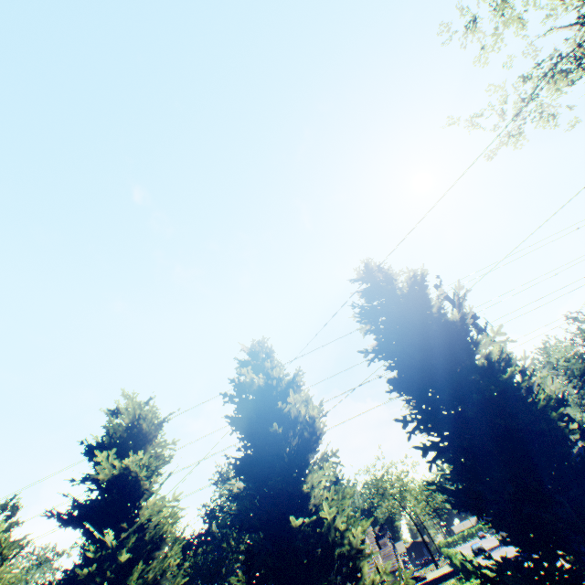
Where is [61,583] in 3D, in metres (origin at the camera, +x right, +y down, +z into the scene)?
(-6.28, 7.93, 7.96)

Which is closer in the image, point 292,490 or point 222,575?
point 292,490

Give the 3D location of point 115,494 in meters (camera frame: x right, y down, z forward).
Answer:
(-5.49, 6.26, 9.08)

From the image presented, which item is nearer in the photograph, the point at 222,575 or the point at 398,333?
the point at 398,333

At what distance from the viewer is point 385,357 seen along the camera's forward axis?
9688mm

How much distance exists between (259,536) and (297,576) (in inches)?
52.1

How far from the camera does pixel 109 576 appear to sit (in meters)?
7.32

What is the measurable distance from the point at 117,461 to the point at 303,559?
6.20 metres

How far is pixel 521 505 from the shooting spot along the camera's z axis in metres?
6.03

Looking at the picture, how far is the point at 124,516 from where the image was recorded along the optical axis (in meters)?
9.13

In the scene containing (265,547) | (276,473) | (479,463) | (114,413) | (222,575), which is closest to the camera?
(265,547)

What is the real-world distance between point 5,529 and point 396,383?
49.6ft

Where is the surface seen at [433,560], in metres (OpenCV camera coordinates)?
(29.62, 56.26, 61.34)

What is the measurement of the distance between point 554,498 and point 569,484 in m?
0.68

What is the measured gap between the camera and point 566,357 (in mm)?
28703

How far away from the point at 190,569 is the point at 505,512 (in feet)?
254

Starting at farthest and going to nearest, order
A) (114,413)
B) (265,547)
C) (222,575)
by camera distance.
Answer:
(222,575) → (114,413) → (265,547)

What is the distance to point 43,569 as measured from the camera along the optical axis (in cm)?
6425

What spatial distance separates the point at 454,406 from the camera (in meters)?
7.81

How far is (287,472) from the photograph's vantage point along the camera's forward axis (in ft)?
26.8

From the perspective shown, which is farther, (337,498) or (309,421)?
(309,421)

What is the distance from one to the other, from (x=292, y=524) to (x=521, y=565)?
4416mm

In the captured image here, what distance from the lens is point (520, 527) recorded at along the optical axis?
6.48 metres
